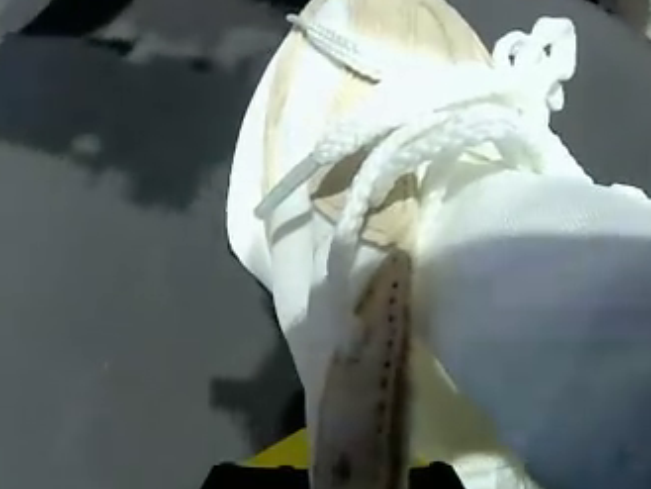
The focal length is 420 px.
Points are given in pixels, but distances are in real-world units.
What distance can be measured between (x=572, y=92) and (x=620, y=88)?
0.054 meters

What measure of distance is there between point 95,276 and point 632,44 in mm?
459

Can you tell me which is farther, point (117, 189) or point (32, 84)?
point (32, 84)

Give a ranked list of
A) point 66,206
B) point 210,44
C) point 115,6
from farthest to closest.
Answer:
point 115,6 > point 210,44 > point 66,206

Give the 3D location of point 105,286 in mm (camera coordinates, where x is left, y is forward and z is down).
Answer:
(133, 228, 23)

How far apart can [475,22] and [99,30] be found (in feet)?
0.991

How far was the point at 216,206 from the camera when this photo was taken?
238 millimetres

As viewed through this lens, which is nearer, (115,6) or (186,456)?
(186,456)

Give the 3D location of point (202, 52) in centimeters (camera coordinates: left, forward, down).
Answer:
(8.8, 26.8, -13.7)

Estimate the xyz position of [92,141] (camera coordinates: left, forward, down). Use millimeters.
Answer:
(163, 254, -74)

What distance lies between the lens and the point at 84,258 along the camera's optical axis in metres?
0.233

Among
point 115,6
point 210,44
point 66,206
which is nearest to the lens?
point 66,206

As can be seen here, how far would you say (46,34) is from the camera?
0.291 m

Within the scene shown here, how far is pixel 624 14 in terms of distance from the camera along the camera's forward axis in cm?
56.0

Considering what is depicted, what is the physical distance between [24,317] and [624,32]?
52.9cm

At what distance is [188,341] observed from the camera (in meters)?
0.219

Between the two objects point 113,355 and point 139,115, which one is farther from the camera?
point 139,115

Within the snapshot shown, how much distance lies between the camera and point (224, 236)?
0.233m

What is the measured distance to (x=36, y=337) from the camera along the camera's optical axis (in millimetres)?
222

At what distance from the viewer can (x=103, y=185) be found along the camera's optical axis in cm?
24.5

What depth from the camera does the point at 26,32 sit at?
29.6cm

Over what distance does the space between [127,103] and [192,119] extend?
5.7 cm

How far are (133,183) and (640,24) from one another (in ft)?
2.871
